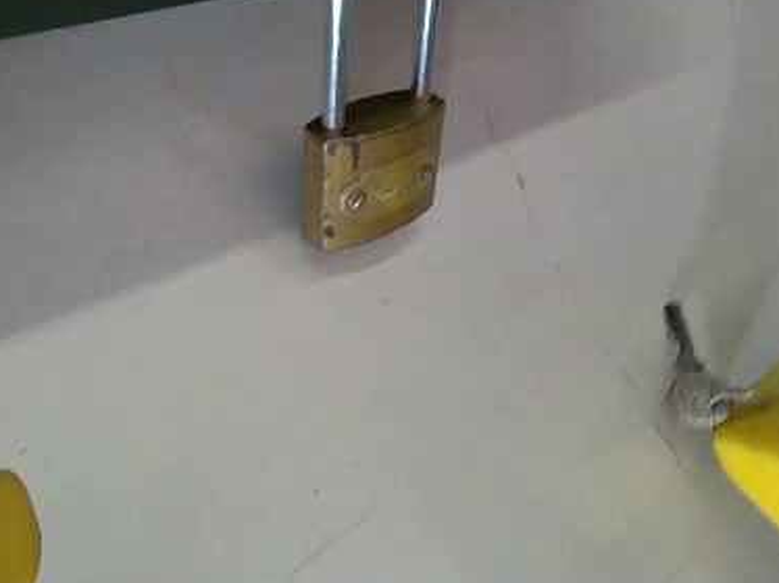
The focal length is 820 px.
### Quick one: depth of the padlock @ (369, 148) in cm?
About 15 centimeters.

### Gripper aimed at the padlock, within 1 centimeter? Write 1 for yes and 0 for no.
0

